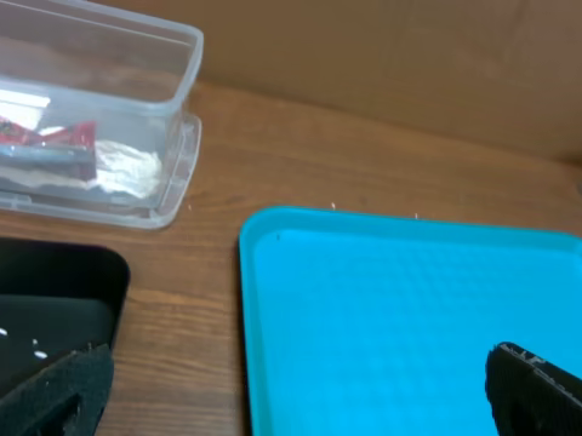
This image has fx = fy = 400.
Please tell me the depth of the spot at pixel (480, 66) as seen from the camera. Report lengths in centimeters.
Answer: Depth: 55.6 cm.
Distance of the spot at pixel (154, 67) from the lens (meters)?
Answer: That's 0.408 m.
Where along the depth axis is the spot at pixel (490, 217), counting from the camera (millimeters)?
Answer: 462 mm or so.
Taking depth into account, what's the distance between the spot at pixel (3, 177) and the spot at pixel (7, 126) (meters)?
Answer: 0.050 m
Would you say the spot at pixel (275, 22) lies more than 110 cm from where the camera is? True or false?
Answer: false
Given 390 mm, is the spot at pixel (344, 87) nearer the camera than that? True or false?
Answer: false
